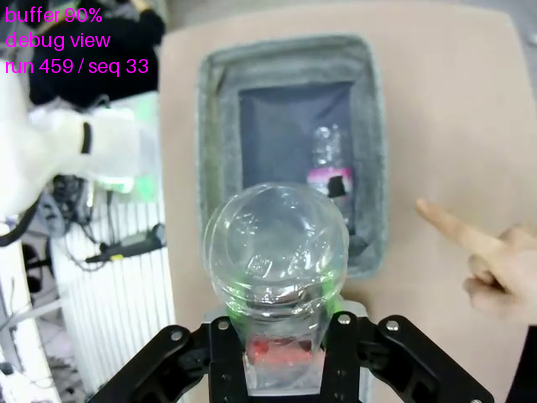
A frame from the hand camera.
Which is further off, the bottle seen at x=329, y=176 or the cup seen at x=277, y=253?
bottle

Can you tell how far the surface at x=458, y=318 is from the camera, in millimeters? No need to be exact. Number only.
368

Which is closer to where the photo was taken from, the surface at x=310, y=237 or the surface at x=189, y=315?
surface at x=310, y=237

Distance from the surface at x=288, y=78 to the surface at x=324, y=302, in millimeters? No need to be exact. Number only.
370

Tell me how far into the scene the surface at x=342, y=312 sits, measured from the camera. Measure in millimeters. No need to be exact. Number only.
111

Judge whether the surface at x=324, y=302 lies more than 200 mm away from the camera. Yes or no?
no

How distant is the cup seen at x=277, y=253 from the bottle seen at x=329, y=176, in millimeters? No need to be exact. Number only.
264

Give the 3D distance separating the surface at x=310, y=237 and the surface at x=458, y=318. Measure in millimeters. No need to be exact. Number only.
404

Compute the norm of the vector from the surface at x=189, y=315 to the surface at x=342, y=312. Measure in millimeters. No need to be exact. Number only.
415

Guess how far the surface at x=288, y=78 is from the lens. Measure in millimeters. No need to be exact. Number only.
402

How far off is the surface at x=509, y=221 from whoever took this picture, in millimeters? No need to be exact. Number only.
341

